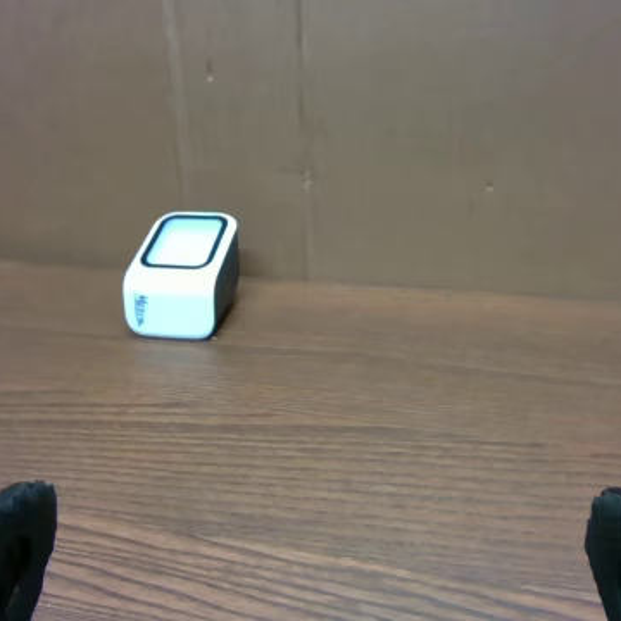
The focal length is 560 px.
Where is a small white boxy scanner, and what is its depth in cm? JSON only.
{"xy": [183, 269], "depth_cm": 52.0}
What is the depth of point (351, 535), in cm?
31.6
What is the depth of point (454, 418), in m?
0.412
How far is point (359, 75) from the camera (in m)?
0.551
